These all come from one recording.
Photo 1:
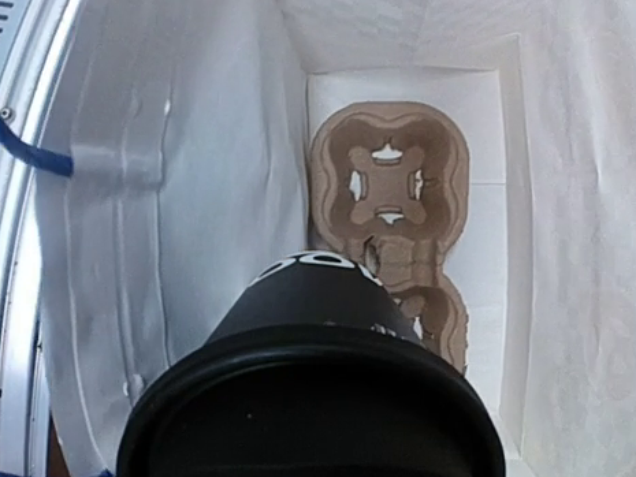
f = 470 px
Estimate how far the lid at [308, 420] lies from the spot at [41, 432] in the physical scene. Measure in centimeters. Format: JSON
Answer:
{"result_cm": 31.5}
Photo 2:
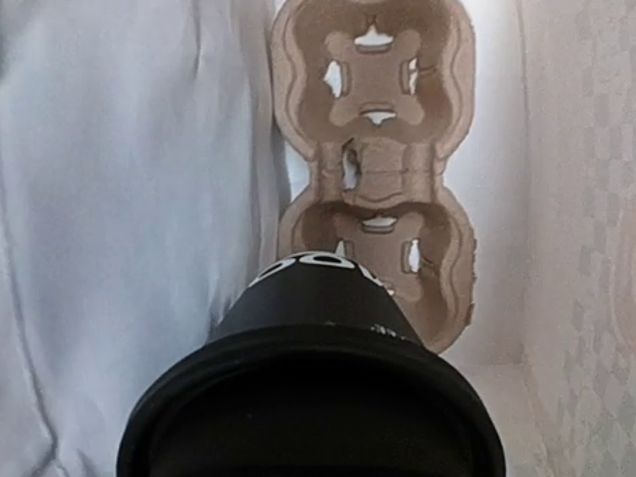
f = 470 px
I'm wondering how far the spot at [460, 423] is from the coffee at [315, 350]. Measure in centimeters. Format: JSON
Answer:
{"result_cm": 3.4}
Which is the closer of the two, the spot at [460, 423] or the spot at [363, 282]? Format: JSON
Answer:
{"result": "spot at [460, 423]"}
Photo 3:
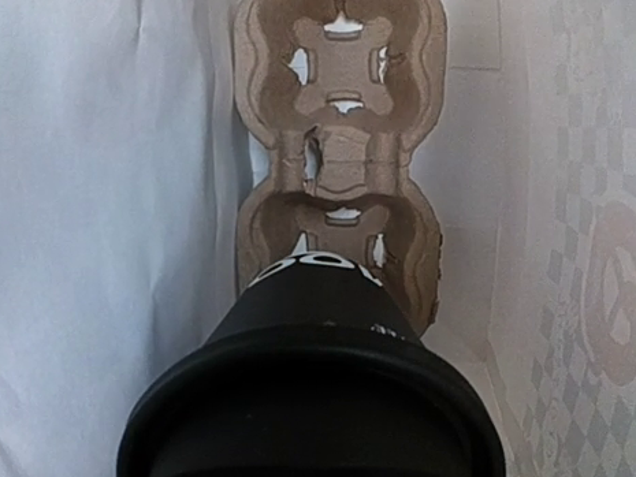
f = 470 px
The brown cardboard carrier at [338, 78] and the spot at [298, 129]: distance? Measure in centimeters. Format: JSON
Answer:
{"result_cm": 3.3}
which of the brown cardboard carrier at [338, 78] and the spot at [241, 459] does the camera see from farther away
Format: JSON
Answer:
{"result": "brown cardboard carrier at [338, 78]"}
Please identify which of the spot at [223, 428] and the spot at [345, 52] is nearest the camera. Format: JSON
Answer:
{"result": "spot at [223, 428]"}
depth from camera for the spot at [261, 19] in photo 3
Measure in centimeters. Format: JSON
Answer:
{"result_cm": 21.6}
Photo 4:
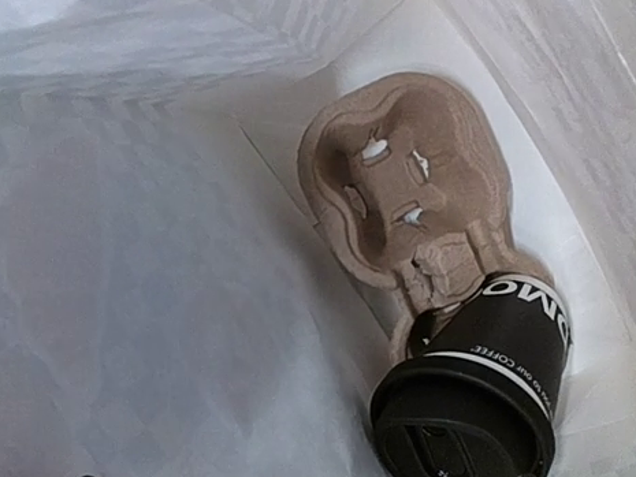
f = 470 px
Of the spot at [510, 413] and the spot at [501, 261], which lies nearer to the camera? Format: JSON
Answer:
{"result": "spot at [510, 413]"}
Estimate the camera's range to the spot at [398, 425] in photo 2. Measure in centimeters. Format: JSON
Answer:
{"result_cm": 7.5}
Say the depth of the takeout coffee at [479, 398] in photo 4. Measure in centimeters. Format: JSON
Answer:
{"result_cm": 16.7}
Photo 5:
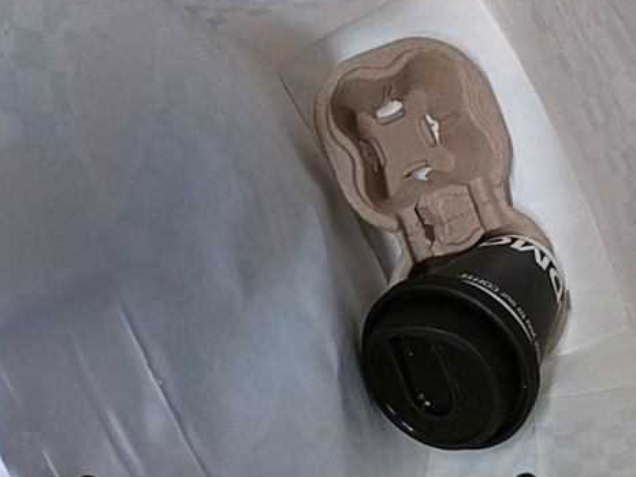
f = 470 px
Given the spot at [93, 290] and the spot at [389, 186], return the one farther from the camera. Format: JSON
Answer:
{"result": "spot at [389, 186]"}
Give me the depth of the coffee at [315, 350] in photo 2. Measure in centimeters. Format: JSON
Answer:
{"result_cm": 8.1}
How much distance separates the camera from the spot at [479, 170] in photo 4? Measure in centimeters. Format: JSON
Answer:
{"result_cm": 24.6}
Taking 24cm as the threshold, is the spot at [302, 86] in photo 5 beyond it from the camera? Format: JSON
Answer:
{"result": true}
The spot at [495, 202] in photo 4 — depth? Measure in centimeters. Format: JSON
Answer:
{"result_cm": 25.1}
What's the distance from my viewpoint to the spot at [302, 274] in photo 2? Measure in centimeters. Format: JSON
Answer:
{"result_cm": 14.1}
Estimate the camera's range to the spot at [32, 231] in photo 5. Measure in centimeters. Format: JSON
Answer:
{"result_cm": 9.8}
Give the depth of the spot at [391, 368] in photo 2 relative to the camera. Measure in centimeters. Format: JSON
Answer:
{"result_cm": 8.2}
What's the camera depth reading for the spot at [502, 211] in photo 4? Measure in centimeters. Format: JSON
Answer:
{"result_cm": 25.1}
